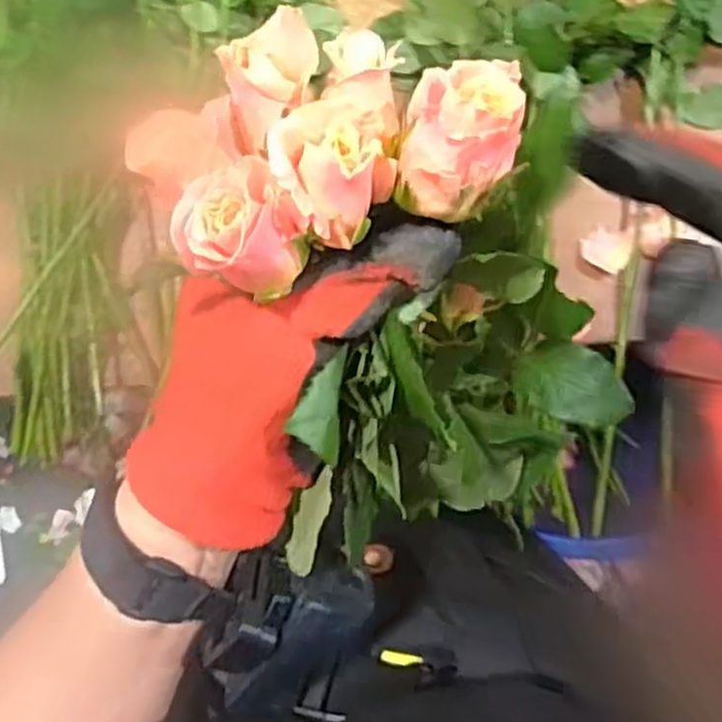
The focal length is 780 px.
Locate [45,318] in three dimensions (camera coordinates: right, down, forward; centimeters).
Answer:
(-25.0, -3.5, 59.8)

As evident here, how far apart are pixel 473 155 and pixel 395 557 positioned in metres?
0.283

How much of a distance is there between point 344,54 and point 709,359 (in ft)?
0.438

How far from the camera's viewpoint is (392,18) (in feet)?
2.108

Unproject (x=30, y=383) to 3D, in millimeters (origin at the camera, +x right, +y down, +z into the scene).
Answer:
(-262, 16, 606)

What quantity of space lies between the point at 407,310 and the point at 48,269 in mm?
416

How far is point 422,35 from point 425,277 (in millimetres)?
433

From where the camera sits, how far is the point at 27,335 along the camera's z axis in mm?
595

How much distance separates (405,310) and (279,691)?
20.7 centimetres

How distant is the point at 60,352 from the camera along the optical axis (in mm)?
612

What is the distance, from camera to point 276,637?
298 mm

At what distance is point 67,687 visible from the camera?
323 mm

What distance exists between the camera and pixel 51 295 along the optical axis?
59.6 cm

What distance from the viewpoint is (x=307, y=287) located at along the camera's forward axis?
247 millimetres

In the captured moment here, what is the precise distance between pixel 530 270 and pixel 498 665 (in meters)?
0.190

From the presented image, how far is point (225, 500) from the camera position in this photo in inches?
10.50

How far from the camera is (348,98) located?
0.711 ft

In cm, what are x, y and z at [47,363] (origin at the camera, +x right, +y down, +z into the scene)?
(-24.9, 0.1, 60.6)
